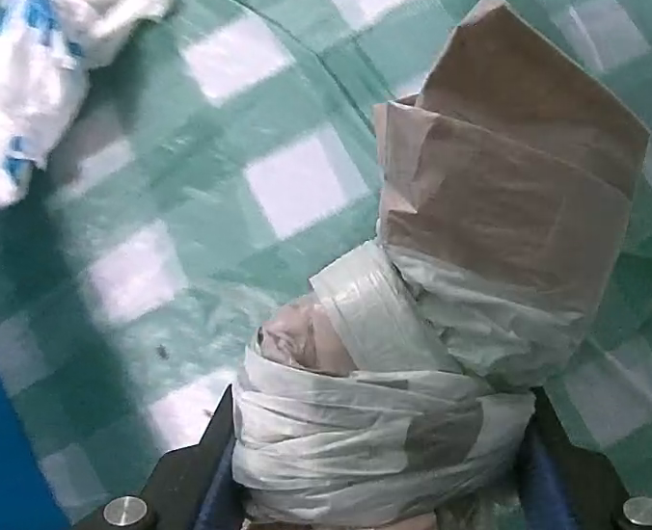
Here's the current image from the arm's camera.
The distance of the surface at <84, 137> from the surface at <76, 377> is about 3.7 inches.
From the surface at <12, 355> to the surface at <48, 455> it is 1.7 inches.
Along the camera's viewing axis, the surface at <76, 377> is 8.3 inches out.
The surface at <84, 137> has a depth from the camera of 8.7 inches.
